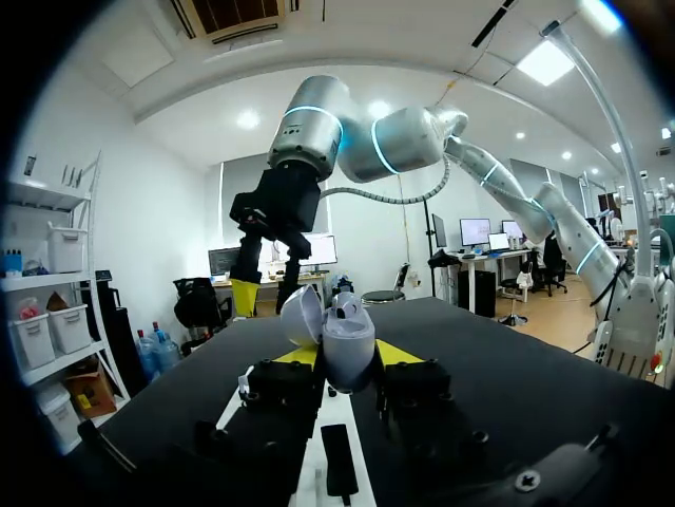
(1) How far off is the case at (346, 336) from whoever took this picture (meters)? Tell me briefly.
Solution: Somewhere near 0.10m.
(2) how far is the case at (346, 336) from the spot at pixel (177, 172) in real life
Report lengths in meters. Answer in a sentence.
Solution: I'd say 3.07m.
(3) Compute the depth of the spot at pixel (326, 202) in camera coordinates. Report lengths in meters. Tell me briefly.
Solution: 2.84m from the camera.
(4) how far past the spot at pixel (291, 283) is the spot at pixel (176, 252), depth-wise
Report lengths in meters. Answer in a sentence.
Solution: My estimate is 1.76m.
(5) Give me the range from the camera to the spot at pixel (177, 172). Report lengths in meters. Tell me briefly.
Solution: Looks like 2.02m.
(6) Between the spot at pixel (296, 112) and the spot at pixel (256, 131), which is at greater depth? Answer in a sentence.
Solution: The more distant is the spot at pixel (256, 131).
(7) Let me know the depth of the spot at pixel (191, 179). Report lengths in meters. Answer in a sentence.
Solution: It's about 2.33m away.
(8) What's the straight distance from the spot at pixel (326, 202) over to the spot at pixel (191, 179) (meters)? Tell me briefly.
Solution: About 1.94m.
